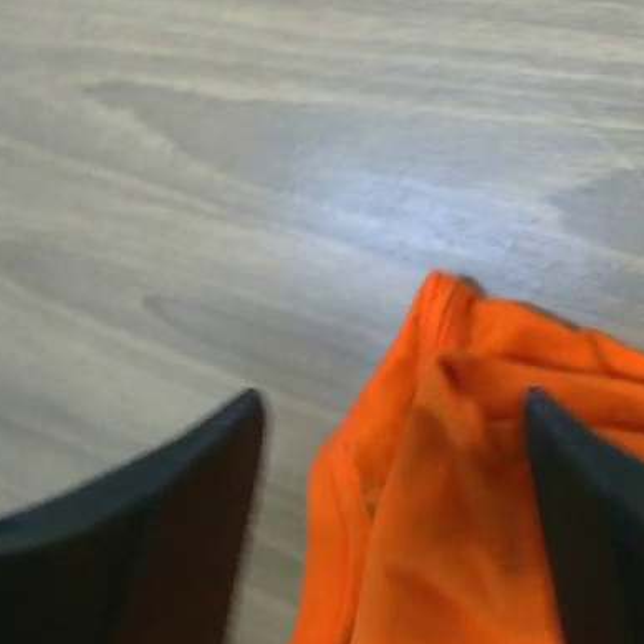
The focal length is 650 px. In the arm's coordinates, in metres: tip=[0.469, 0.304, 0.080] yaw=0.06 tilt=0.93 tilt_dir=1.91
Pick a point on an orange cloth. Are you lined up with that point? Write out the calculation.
Orange cloth: at (429, 611)
Spot straight below the gripper: (429, 389)
Gap right in the image ~ 0.000 m
Gap up in the image ~ -0.058 m
Image right, in the arm's axes = (cos(yaw), sin(yaw)) = (cos(0.06), sin(0.06)) = (0.998, 0.060)
Image up, in the arm's axes = (-sin(yaw), cos(yaw)) = (-0.060, 0.998)
Move = gap right * image right + gap up * image up = 0.000 * (0.998, 0.060) + (-0.058) * (-0.060, 0.998) = (0.003, -0.058) m
Target = tip + move = (0.469, 0.304) + (0.003, -0.058) = (0.472, 0.246) m
Length of the move = sqrt(0.003**2 + (-0.058)**2) = 0.058 m
Lined up (within 0.02 m)? 0.058 >= 0.02, so no
